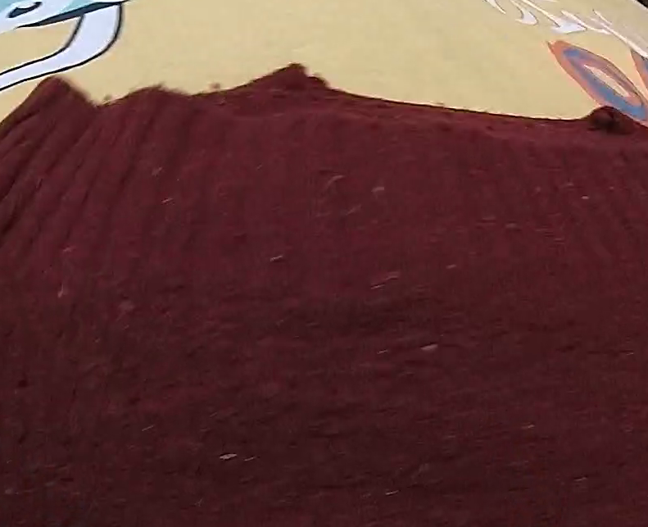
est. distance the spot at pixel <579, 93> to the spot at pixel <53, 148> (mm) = 290
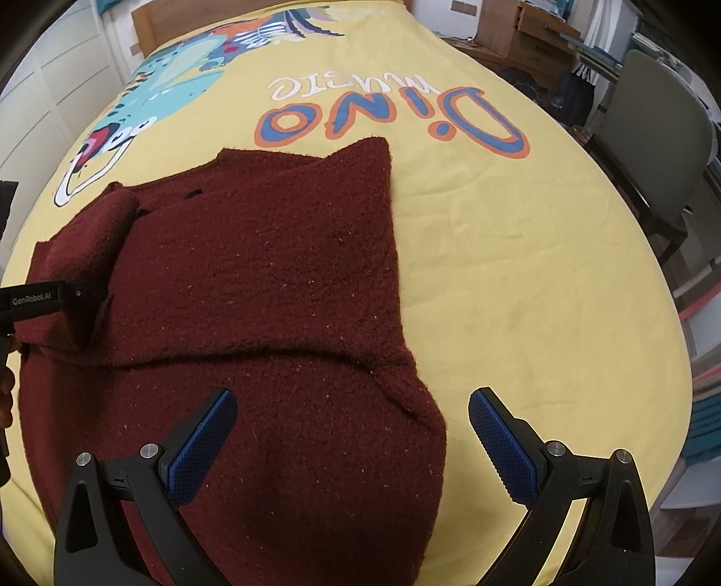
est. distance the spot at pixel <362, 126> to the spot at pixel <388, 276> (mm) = 203
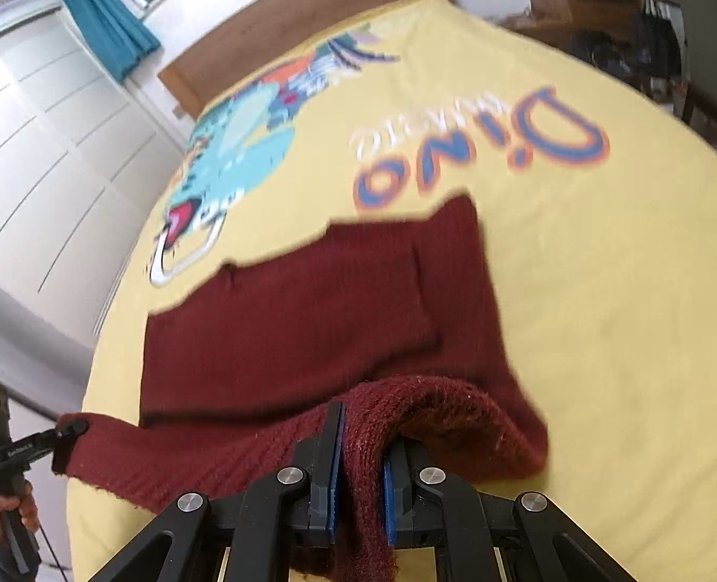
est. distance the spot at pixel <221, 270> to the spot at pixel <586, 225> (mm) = 449
